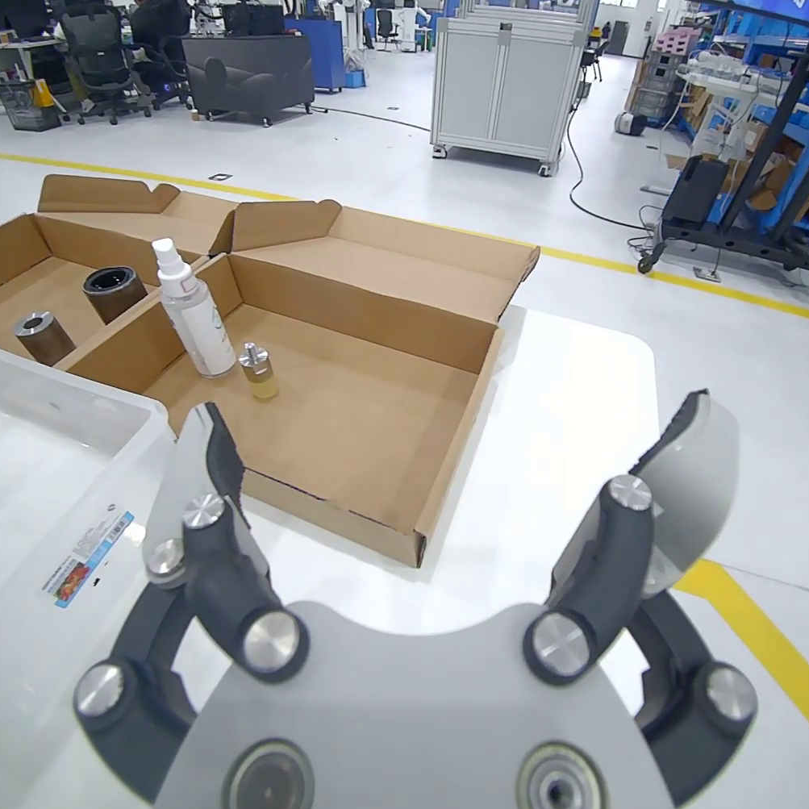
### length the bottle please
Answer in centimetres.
13.7 cm

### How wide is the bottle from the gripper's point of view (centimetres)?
4.1 cm

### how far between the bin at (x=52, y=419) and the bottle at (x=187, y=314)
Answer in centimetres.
15.3 cm

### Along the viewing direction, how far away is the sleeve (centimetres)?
36.0 cm

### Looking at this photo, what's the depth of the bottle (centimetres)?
33.6 cm

